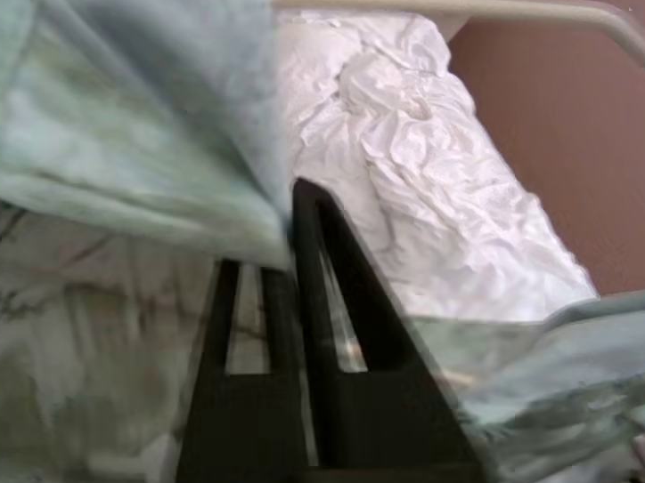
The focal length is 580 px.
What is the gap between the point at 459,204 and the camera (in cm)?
132.0

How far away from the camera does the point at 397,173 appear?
4.275ft

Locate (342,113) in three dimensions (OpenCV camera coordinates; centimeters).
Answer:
(4.1, -29.6, 132.9)

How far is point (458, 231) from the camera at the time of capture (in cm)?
119.8

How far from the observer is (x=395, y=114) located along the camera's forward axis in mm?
1421

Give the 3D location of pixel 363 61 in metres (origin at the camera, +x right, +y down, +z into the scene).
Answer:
(0.097, -0.448, 1.441)

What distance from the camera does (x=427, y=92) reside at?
1582 millimetres

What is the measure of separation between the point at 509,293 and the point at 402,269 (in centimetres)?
20.9

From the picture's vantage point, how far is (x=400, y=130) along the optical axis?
140.2cm

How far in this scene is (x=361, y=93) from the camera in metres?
1.385

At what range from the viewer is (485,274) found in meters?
1.170

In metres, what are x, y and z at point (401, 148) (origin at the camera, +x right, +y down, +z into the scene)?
(0.175, -0.216, 1.363)

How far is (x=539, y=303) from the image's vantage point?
122.9 centimetres

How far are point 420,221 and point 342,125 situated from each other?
28.8cm
